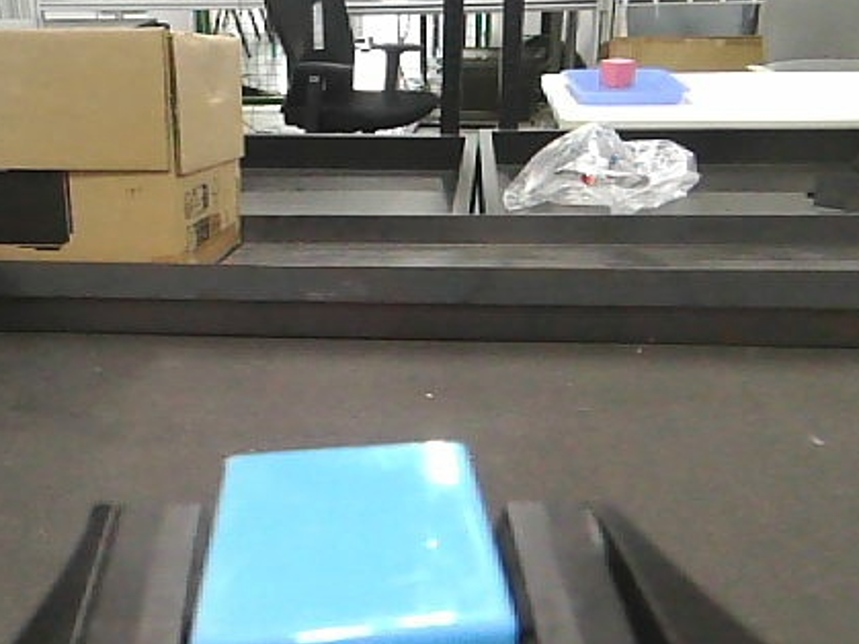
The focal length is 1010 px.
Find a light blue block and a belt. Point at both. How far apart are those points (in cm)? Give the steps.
Light blue block: at (349, 606), depth: about 9.0 cm
Belt: at (759, 462), depth: about 74.2 cm
Difference across the image: about 31.3 cm
Depth difference = 74.2 - 9.0 = 65.2 cm
Straight-line distance = sqrt(difference across the image^2 + depth difference^2) = sqrt(31.3^2 + 65.2^2) = 72.3 cm
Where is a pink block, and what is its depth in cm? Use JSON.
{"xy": [620, 74], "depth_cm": 216.6}
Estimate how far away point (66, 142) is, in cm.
95.0
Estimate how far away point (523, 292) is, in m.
0.920
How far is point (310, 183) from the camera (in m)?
1.738
